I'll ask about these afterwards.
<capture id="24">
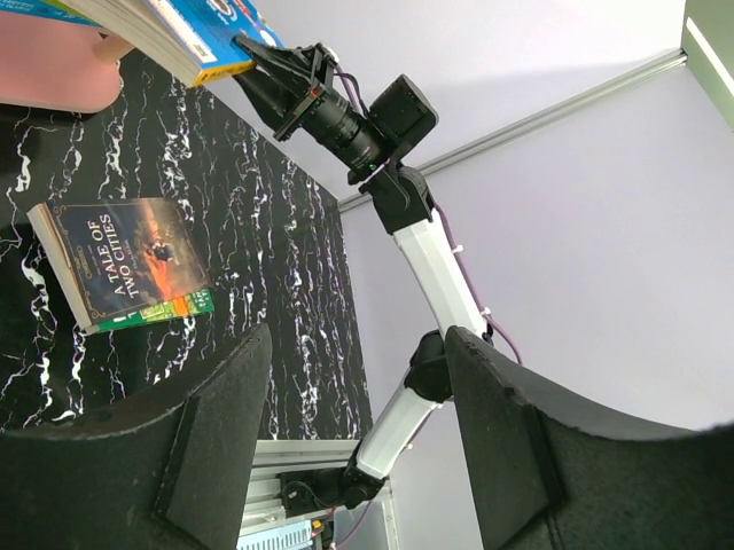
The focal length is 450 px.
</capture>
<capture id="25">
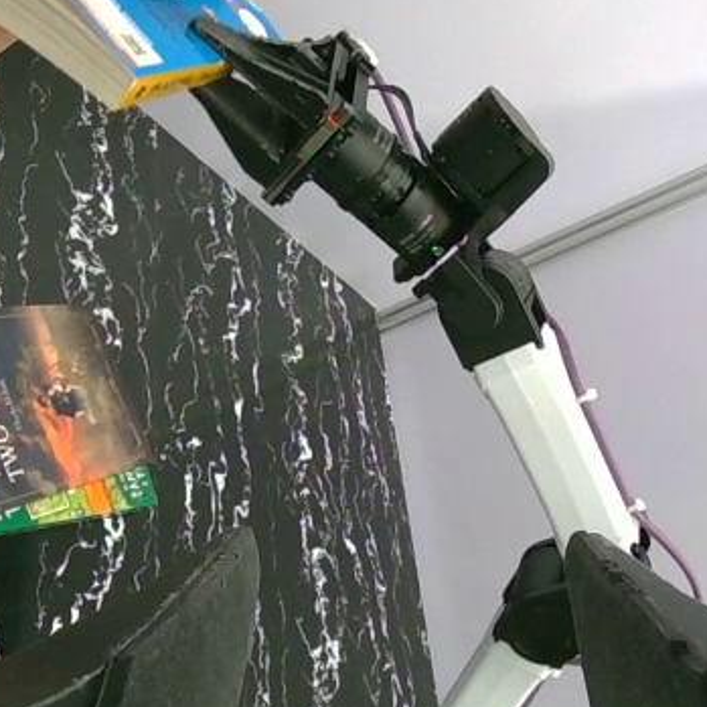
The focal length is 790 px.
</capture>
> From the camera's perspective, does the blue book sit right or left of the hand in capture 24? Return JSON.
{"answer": "left"}
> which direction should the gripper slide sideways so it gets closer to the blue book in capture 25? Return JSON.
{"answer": "left"}
